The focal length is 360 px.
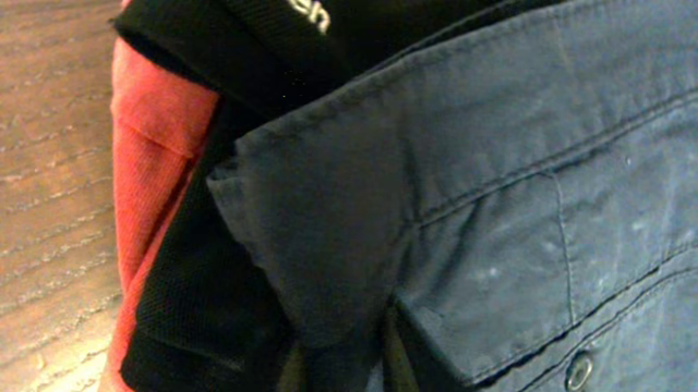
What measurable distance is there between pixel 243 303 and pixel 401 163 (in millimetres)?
56

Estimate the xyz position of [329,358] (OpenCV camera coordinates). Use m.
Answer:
(-0.004, 0.043, 0.091)

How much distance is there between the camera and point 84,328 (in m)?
0.097

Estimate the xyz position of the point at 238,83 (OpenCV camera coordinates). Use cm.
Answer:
(-2.4, -2.5, 8.0)

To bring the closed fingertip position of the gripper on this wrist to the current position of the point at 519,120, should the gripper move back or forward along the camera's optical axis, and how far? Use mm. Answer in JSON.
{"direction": "forward", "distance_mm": 17}

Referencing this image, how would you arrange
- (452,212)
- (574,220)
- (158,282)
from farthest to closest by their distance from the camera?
(574,220)
(452,212)
(158,282)

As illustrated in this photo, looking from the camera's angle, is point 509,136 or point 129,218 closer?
point 129,218

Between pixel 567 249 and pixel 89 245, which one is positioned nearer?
pixel 89 245

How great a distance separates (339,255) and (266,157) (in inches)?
1.23

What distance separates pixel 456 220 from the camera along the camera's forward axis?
107mm

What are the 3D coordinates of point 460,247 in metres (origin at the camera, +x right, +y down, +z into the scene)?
(0.036, 0.016, 0.109)

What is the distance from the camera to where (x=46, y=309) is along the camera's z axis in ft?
0.311

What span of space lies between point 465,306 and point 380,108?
0.068 meters

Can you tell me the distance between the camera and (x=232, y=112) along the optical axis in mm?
84

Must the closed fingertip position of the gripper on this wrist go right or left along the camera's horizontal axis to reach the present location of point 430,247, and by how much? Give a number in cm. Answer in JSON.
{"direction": "right", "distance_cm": 2.5}

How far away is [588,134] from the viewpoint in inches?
4.90

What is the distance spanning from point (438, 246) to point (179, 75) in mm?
83

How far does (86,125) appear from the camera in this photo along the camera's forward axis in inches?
3.75

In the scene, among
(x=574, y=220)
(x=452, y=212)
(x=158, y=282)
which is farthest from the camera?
(x=574, y=220)

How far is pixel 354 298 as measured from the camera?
0.308 ft

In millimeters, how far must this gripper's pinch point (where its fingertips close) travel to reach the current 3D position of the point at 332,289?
11

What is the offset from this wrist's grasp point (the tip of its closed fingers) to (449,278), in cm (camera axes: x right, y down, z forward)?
(3.2, -0.9, 1.4)

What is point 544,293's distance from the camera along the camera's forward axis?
0.126 metres

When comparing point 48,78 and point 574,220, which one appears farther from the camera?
point 574,220

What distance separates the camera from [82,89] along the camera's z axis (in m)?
0.094

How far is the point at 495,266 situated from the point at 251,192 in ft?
0.267

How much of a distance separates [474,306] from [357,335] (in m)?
0.044
